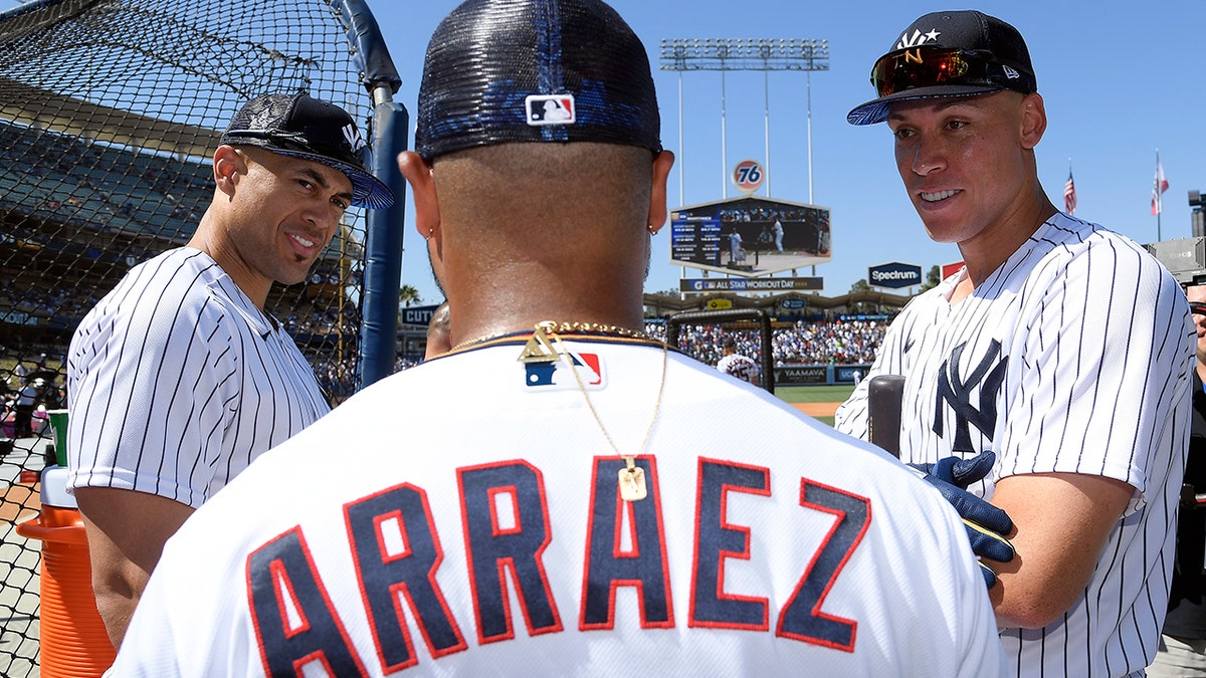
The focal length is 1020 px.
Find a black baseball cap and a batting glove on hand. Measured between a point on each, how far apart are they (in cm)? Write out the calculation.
Black baseball cap: at (947, 63), depth ≈ 139.3 cm
Batting glove on hand: at (972, 507), depth ≈ 112.1 cm
Offset across the image ≈ 56.4 cm
Depth offset = 139.3 − 112.1 = 27.2 cm
Distance = √(offset across the image² + depth offset²) = √(56.4² + 27.2²) = 62.6 cm
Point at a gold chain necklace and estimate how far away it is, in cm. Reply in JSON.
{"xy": [565, 330], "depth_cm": 79.6}
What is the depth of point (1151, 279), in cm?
118.2
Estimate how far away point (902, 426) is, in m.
1.459
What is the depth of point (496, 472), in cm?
75.2
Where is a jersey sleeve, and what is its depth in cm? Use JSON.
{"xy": [1101, 368], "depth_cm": 115.2}
